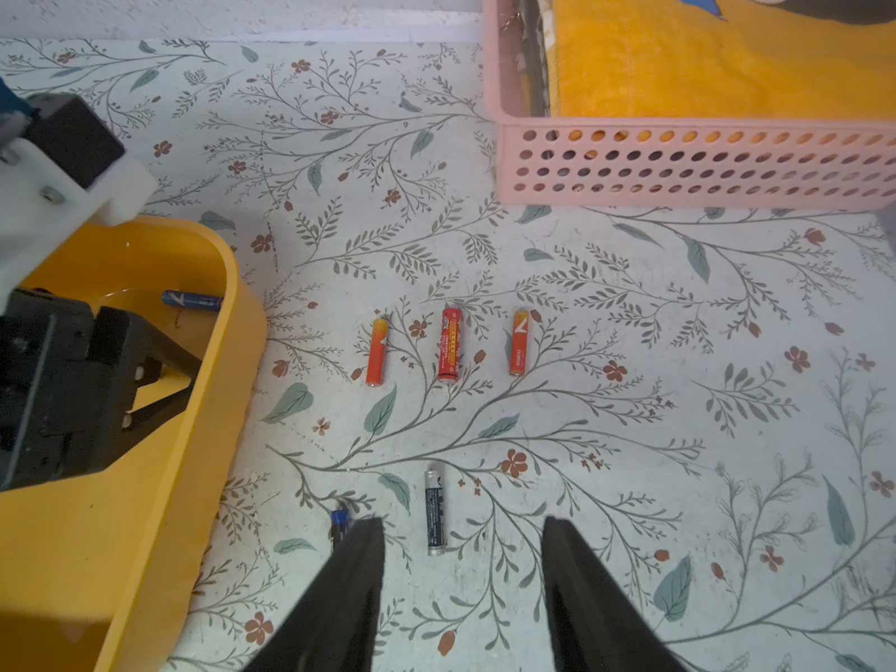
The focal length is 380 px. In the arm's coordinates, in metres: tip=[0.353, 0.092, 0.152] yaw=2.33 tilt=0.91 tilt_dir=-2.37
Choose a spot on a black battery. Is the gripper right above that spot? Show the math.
Black battery: at (436, 512)
Spot straight below the gripper: (467, 530)
Offset right in the picture: about -0.018 m
Offset up in the picture: about 0.009 m
Picture right, in the arm's axes = (cos(yaw), sin(yaw)) = (cos(2.33), sin(2.33)) = (-0.688, 0.725)
Picture up, in the arm's axes = (-sin(yaw), cos(yaw)) = (-0.725, -0.688)
Move = offset right * picture right + offset up * picture up = -0.018 * (-0.688, 0.725) + 0.009 * (-0.725, -0.688) = (0.006, -0.019) m
New position = tip + move = (0.353, 0.092) + (0.006, -0.019) = (0.359, 0.073) m
Distance to move = sqrt(0.006^2 + (-0.019)^2) = 0.01992 m
Lined up (within 0.02 m)? 0.01992 < 0.02, so yes
